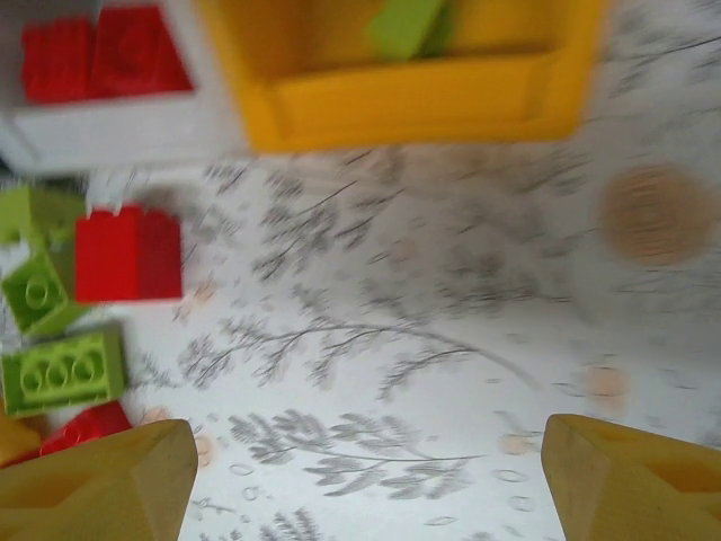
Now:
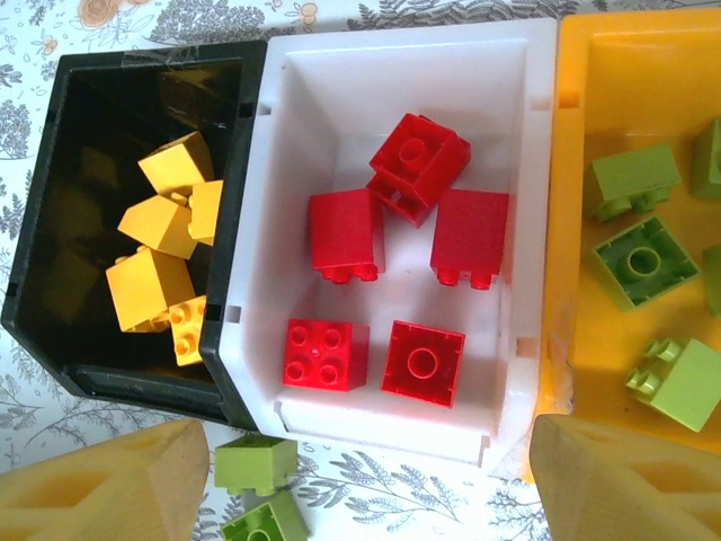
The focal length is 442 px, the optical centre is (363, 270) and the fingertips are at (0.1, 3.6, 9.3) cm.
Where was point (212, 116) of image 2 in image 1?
out of view
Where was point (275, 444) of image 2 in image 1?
[40, 188]
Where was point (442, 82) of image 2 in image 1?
out of view
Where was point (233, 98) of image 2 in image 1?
out of view
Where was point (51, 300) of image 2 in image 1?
out of view
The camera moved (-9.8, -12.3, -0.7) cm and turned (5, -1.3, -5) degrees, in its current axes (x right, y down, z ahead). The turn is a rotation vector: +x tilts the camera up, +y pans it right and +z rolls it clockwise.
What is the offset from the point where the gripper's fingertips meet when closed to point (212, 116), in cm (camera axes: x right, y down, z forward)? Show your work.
In image 1: out of view, so can't triangulate
Depth by eye ≈ 25.8 cm
Right of the camera = (x - centre x) × depth / focal length = (212 - 363) × 25.8 / 442 = -8.8 cm
Down from the camera = (y - centre y) × depth / focal length = (116 - 270) × 25.8 / 442 = -9.0 cm
Offset = (right, down, depth) - fingertips = (-8.8, -9.0, 25.8) - (0.1, 3.6, 9.3) = (-8.9, -12.6, 16.5) cm
Between the fingers? no
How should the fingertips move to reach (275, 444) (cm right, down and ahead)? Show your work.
In image 1: (40, 188)
Lens distortion: small
Corrected for the turn = (40, 188) rotated by (-5, 1.3, 5) degrees = (66, 202)
Disparity in y = 202 - 444 = -242 px
Pixels from centre = 202 - 270 = -68 px
Depth = (focal length × move down - pixels from centre × move ahead) / disparity = (442 × (-12.3) - (-68) × (-0.7)) / (-242) = (-5436.6 - 47.6) / (-242) = -5484.2 / (-242) = 22.7 cm
Right of the camera = (x - centre x) × depth / focal length = (275 - 363) × 22.7 / 442 = -4.5 cm
Down from the camera = (y - centre y) × depth / focal length = (444 - 270) × 22.7 / 442 = 8.9 cm
Offset = (right, down, depth) - fingertips = (-4.5, 8.9, 22.7) - (0.1, 3.6, 9.3) = (-4.6, 5.3, 13.4) cm
Between the fingers? no
